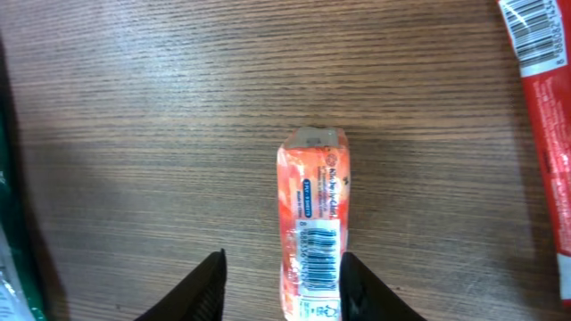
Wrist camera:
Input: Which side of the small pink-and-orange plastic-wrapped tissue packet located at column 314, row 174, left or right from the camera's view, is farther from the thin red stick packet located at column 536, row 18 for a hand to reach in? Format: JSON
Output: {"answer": "left"}
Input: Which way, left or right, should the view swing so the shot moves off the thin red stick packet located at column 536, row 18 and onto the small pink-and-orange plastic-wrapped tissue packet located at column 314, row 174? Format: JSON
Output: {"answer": "left"}
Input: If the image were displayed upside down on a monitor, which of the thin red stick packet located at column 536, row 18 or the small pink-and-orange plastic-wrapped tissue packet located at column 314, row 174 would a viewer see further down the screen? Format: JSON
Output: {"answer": "the thin red stick packet"}
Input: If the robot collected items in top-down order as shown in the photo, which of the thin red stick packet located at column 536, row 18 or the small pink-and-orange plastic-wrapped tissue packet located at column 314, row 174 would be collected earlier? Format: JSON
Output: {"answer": "the thin red stick packet"}
